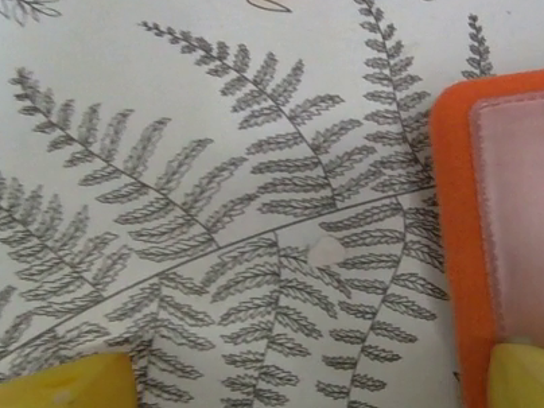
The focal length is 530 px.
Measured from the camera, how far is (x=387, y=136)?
0.105 meters

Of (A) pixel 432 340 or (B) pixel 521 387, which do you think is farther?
(A) pixel 432 340

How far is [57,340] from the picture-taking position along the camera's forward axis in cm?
10.7

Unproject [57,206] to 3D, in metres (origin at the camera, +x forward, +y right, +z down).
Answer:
(0.109, -0.044, 0.000)

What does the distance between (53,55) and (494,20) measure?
0.306 ft

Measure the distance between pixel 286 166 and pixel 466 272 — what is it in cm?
4.0

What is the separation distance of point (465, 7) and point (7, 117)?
9.9cm

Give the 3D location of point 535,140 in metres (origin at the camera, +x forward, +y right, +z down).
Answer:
(0.095, 0.049, -0.012)

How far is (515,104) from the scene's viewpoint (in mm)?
95

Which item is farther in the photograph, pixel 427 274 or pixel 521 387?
pixel 427 274

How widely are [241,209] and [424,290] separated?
0.039 meters

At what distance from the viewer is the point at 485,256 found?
9.6cm

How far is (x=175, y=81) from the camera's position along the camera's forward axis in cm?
10.9

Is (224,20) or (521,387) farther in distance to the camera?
(224,20)

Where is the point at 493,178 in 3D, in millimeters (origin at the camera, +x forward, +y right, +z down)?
(96, 42, -5)

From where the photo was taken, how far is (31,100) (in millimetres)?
112

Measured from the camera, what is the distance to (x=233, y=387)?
0.338ft

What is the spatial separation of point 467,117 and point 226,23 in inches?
2.09

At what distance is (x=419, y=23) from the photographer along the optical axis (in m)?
0.106

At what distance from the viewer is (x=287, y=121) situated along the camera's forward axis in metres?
0.107

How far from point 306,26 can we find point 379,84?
0.020 meters
